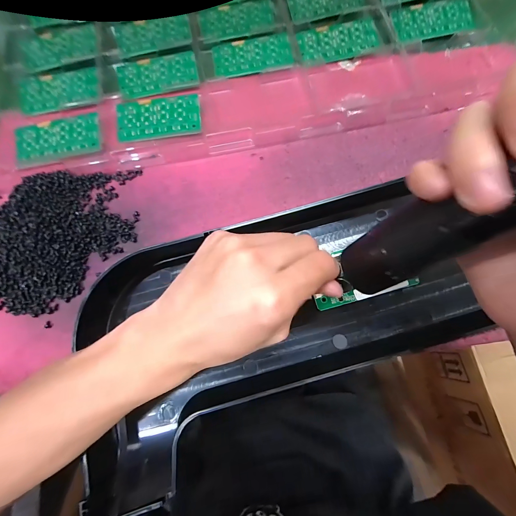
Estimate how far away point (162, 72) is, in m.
0.322
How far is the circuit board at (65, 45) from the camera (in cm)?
33.9
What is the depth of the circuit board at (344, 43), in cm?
32.9
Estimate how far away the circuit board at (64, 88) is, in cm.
31.8
